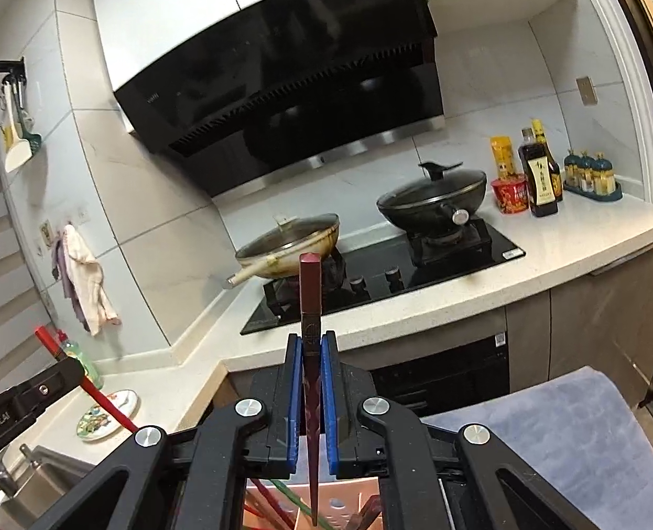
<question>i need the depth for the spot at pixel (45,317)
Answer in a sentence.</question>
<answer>Seen from the camera, the spot at pixel (45,317) lies at a depth of 0.803 m.</answer>
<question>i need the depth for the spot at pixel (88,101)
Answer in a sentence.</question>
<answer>Seen from the camera, the spot at pixel (88,101) lies at a depth of 0.633 m.</answer>
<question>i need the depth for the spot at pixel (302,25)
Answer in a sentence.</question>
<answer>Seen from the camera, the spot at pixel (302,25) lies at a depth of 0.638 m.</answer>
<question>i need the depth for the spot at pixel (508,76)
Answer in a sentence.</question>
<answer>Seen from the camera, the spot at pixel (508,76) lies at a depth of 0.915 m.</answer>
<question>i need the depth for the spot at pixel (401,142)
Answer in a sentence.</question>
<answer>Seen from the camera, the spot at pixel (401,142) lies at a depth of 1.066 m.</answer>
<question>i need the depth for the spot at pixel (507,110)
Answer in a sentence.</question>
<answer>Seen from the camera, the spot at pixel (507,110) lies at a depth of 0.964 m.</answer>
